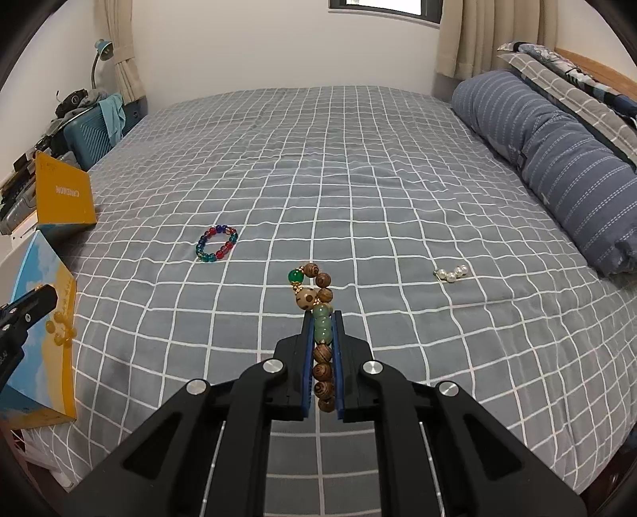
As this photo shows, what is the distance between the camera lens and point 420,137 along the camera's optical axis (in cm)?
61.8

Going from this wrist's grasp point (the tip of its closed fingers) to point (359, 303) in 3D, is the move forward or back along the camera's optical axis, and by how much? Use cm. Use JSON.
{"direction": "forward", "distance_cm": 11.1}

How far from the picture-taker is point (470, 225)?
0.336 m

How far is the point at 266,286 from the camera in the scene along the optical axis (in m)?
0.252

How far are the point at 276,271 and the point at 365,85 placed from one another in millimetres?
1015

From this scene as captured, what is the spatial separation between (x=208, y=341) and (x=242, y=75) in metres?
1.128

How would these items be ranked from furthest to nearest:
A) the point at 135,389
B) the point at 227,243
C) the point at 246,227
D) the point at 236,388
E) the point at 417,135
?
the point at 417,135
the point at 246,227
the point at 227,243
the point at 135,389
the point at 236,388

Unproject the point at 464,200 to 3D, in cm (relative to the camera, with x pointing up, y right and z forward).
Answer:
(10.8, 25.4, 39.0)

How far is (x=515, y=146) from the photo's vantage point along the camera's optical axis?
1.545 ft

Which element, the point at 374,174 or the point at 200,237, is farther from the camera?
the point at 374,174

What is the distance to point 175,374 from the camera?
18.2cm

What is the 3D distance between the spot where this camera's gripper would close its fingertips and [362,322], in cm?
10.4

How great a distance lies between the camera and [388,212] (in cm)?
35.0

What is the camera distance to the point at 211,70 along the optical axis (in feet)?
2.590

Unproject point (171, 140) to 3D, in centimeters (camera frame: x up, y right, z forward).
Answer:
(41.6, -53.7, 65.9)

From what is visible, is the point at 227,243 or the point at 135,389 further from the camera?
the point at 227,243

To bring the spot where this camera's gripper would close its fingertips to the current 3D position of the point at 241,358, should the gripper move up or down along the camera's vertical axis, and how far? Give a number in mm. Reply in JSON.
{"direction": "down", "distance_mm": 52}

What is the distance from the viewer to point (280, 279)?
0.849 ft

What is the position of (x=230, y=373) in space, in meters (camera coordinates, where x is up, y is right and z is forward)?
(-0.100, -0.083, 0.188)

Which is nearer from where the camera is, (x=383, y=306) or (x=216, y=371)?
(x=216, y=371)

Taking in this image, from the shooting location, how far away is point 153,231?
31.9 cm

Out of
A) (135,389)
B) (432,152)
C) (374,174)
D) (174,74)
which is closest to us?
(135,389)

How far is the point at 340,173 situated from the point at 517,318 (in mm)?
382

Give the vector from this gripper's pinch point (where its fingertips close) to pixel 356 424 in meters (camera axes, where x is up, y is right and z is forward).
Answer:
(-0.095, 0.023, 0.034)

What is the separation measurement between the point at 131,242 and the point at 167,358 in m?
0.224

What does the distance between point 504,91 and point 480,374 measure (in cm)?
77.8

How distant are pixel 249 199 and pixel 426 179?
33.5cm
